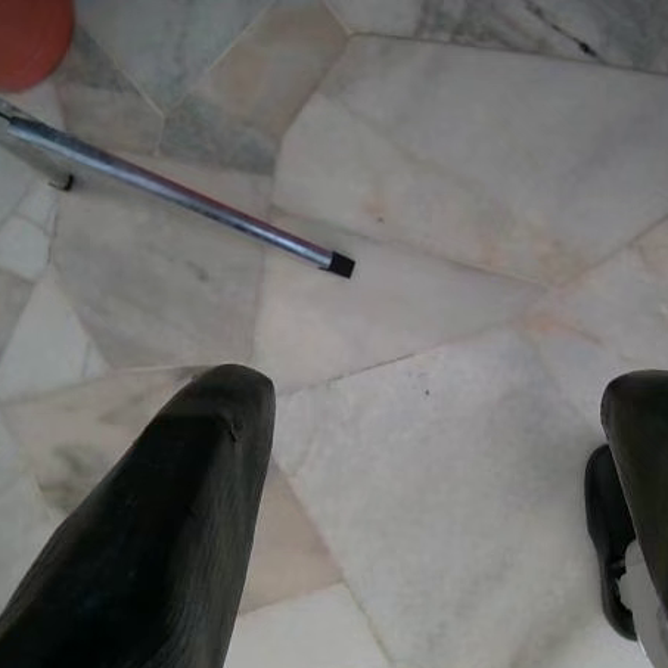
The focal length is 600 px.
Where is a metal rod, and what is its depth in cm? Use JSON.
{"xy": [37, 133], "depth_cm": 45.3}
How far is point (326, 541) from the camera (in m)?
0.664
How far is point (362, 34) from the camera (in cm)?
69.6
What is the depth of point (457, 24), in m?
0.676
